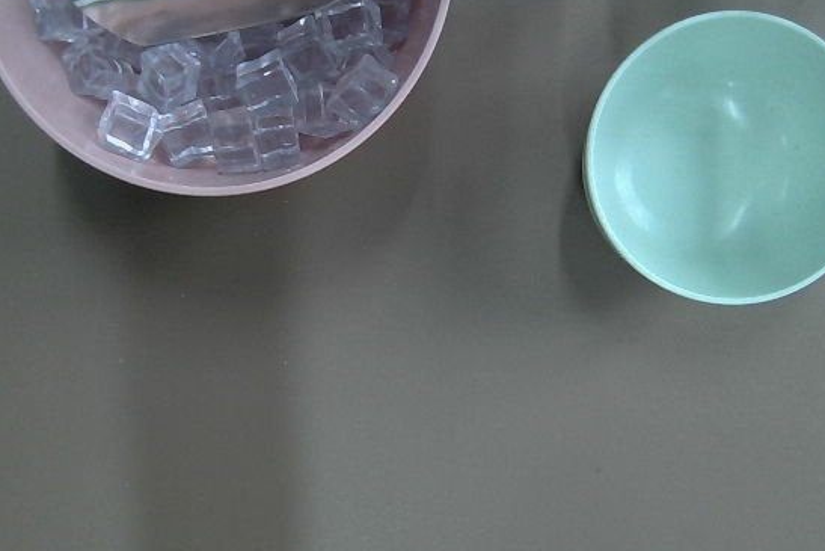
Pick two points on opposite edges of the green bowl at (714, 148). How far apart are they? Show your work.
True size ≈ 13.3 cm
Opposite edges: (713, 12), (713, 302)
Size in the image = 302 − 12 = 290 px
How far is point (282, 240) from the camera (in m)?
0.377
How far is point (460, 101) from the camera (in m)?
0.374
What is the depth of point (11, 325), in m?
0.379
